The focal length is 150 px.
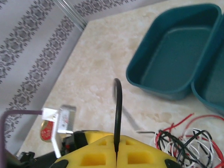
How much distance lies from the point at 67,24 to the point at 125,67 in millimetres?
464

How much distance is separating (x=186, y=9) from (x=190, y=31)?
0.196 feet

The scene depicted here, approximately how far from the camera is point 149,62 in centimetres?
42.8

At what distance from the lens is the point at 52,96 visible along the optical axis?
2.102 feet

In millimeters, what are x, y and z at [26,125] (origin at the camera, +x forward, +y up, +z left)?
(649, -182, 373)

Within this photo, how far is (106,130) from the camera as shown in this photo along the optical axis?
0.41 m

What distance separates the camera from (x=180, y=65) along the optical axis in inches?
14.78

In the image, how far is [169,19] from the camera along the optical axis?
421 millimetres

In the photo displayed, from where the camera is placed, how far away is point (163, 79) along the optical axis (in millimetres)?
382

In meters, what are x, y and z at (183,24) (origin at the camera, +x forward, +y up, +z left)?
(0.416, 0.168, -0.201)

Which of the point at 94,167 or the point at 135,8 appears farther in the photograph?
the point at 135,8

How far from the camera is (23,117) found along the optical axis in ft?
2.09

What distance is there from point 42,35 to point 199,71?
65.0 cm

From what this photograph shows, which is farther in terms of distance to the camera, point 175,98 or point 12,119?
point 12,119

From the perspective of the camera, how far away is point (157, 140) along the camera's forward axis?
310 millimetres

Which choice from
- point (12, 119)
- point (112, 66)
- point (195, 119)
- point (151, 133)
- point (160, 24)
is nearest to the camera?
point (195, 119)

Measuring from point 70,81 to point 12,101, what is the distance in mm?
244

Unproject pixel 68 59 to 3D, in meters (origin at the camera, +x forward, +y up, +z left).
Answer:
(0.721, 0.115, 0.208)

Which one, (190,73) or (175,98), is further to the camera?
(190,73)

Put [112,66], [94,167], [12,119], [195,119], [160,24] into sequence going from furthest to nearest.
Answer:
1. [12,119]
2. [112,66]
3. [160,24]
4. [195,119]
5. [94,167]

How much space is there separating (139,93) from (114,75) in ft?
0.41

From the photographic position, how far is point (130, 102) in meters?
0.41

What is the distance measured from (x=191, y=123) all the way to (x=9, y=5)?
2.370ft
